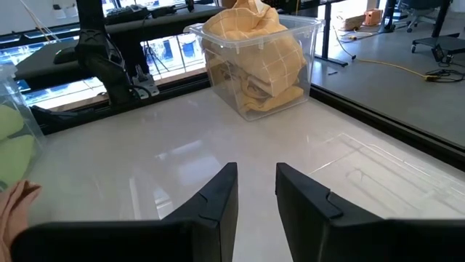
In this image, is the towel at (19, 195) less than 100 millimetres from the tips of the fingers? (Y/N)
N.

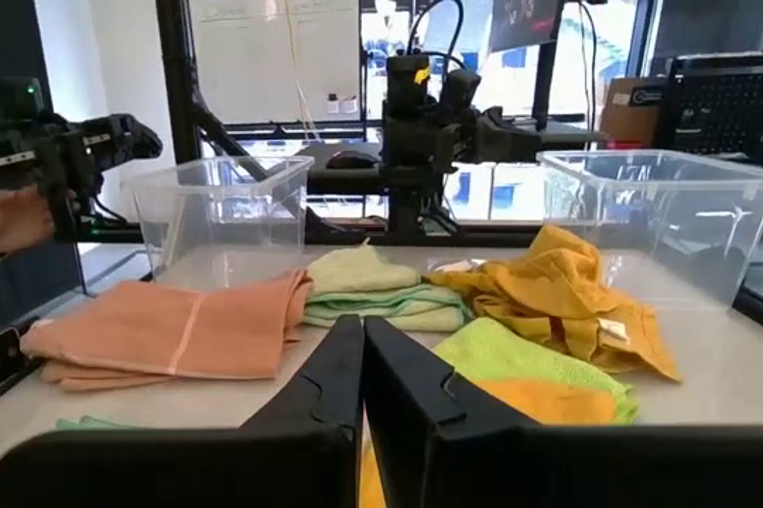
In this image, is the white tag at (613, 326) less than 200 millimetres from the tips of the fingers? (Y/N)
N.

